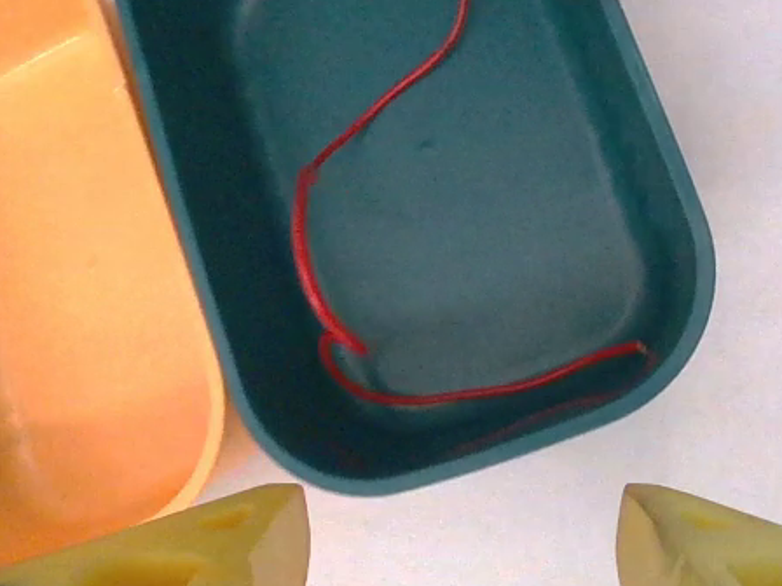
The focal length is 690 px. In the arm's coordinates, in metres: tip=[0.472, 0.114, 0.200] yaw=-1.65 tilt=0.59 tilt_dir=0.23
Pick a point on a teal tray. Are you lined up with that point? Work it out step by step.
Teal tray: pixel (510, 229)
Spot straight below the gripper: (543, 412)
Offset right in the image: about -0.016 m
Offset up in the image: about 0.068 m
Image right, in the arm's axes = (cos(yaw), sin(yaw)) = (cos(-1.65), sin(-1.65)) = (-0.079, -0.997)
Image up, in the arm's axes = (-sin(yaw), cos(yaw)) = (0.997, -0.079)
Move = offset right * image right + offset up * image up = -0.016 * (-0.079, -0.997) + 0.068 * (0.997, -0.079) = (0.069, 0.011) m
Target = tip + move = (0.472, 0.114) + (0.069, 0.011) = (0.541, 0.125) m
Distance to move = sqrt(0.069^2 + 0.011^2) = 0.070 m
Lined up (within 0.02 m)? 0.070 >= 0.02, so no
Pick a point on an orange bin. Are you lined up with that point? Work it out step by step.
Orange bin: pixel (63, 395)
Spot straight below the gripper: (543, 412)
Offset right in the image: about -0.225 m
Offset up in the image: about -0.004 m
Image right, in the arm's axes = (cos(yaw), sin(yaw)) = (cos(-1.65), sin(-1.65)) = (-0.079, -0.997)
Image up, in the arm's axes = (-sin(yaw), cos(yaw)) = (0.997, -0.079)
Move = offset right * image right + offset up * image up = -0.225 * (-0.079, -0.997) + (-0.004) * (0.997, -0.079) = (0.014, 0.225) m
Target = tip + move = (0.472, 0.114) + (0.014, 0.225) = (0.486, 0.339) m
Distance to move = sqrt(0.014^2 + 0.225^2) = 0.225 m
Lined up (within 0.02 m)? 0.225 >= 0.02, so no
